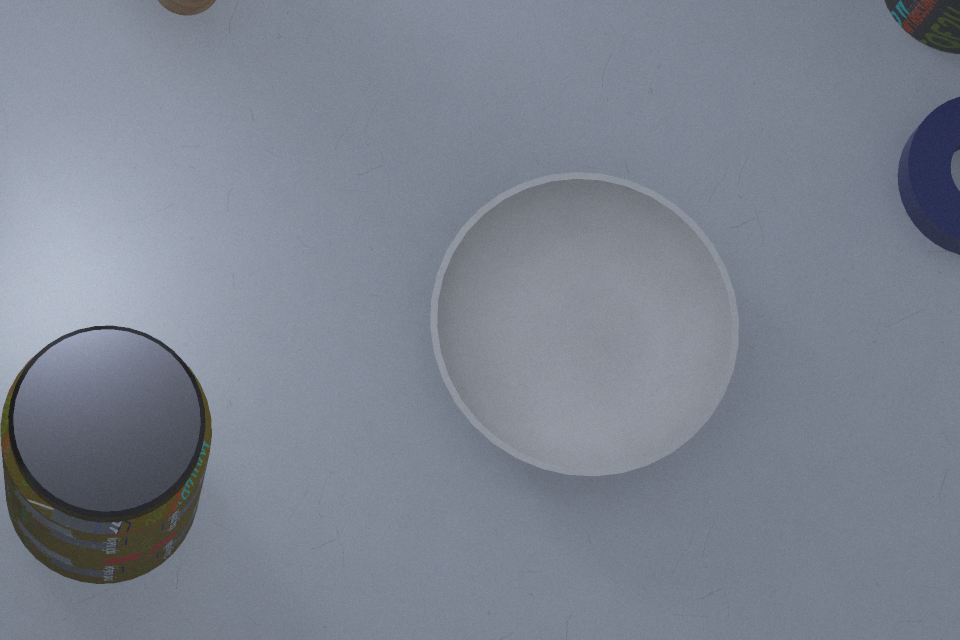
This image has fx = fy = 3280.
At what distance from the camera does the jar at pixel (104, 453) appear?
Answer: 1.25 metres
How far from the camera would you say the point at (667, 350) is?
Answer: 1.43 metres
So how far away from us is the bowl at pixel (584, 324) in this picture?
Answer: 1.43 metres
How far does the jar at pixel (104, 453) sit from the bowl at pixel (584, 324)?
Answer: 0.27 metres
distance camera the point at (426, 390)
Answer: 1.42 metres
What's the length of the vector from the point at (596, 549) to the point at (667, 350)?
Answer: 0.09 metres
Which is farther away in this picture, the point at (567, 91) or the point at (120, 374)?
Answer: The point at (567, 91)
